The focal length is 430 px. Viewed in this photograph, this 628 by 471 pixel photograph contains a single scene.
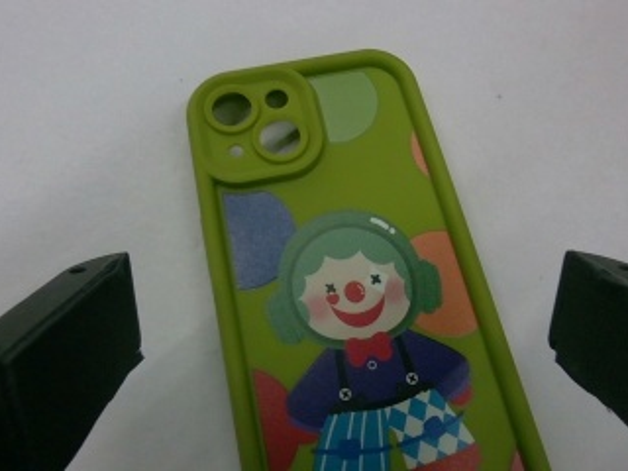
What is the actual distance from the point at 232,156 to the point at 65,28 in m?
0.089

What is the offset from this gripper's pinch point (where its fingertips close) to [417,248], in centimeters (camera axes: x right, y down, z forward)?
(2.1, -0.3, 1.1)

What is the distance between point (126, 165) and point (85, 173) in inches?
0.52

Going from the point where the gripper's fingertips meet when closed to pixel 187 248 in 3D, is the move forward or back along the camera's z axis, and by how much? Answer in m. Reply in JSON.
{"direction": "forward", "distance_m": 0.018}

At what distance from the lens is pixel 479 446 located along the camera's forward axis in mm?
108

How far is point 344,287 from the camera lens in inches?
4.69

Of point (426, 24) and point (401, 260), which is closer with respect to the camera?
point (401, 260)

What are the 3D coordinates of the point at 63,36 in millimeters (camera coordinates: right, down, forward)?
(-93, -74, 154)

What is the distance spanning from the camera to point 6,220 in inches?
5.16

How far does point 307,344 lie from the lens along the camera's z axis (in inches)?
4.49

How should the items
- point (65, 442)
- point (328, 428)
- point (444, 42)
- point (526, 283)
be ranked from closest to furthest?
point (65, 442) < point (328, 428) < point (526, 283) < point (444, 42)

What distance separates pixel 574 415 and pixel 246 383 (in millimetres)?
92

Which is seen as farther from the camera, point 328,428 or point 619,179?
point 619,179

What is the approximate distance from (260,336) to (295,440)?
0.090 ft

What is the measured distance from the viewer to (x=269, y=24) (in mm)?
159

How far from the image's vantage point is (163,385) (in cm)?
11.7

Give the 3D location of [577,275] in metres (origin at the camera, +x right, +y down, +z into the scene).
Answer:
(0.046, 0.007, 0.074)

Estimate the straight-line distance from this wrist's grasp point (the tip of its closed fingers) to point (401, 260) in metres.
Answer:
0.019

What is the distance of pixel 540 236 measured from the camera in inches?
5.37

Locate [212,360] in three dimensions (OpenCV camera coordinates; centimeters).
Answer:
(-2.9, 3.5, 12.0)

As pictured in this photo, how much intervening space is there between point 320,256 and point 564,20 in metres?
0.139

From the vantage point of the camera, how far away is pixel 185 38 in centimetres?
15.6

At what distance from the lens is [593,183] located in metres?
0.143

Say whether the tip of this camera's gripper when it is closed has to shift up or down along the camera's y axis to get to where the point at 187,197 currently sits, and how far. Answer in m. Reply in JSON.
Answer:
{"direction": "up", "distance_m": 0.019}

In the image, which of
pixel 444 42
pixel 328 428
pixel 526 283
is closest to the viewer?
pixel 328 428

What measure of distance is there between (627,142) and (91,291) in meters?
0.172
